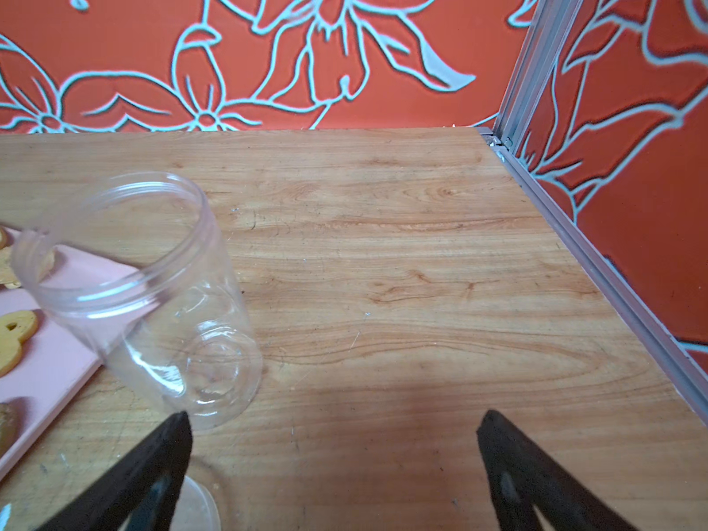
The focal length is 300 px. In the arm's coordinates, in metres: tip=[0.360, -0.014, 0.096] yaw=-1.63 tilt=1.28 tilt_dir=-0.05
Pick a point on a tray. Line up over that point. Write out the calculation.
Tray: pixel (57, 350)
Going straight down, the gripper lands at: (340, 491)
Gap right in the image ≈ -0.189 m
Gap up in the image ≈ 0.069 m
Image right, in the arm's axes = (cos(yaw), sin(yaw)) = (cos(-1.63), sin(-1.63)) = (-0.059, -0.998)
Image up, in the arm's axes = (-sin(yaw), cos(yaw)) = (0.998, -0.059)
Move = gap right · image right + gap up · image up = -0.189 · (-0.059, -0.998) + 0.069 · (0.998, -0.059) = (0.080, 0.185) m
Goal = tip + move = (0.360, -0.014) + (0.080, 0.185) = (0.440, 0.171) m
Distance to move = √(0.080² + 0.185²) = 0.202 m
Already lined up (within 0.02 m)? 0.202 ≥ 0.02, so no
